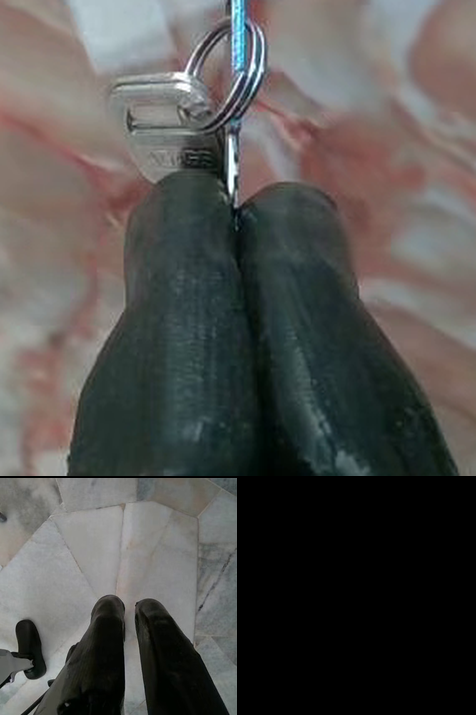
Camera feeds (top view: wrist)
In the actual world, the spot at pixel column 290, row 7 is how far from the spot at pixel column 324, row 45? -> I get 1.9 centimeters.
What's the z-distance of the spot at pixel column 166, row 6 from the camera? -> Around 24.2 centimeters.
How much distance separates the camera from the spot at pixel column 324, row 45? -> It's roughly 24.3 centimeters from the lens.
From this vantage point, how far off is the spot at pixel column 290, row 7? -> About 23.7 centimeters from the camera.
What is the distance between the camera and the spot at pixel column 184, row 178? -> About 10.0 centimeters.
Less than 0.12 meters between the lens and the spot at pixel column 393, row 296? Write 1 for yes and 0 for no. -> 0
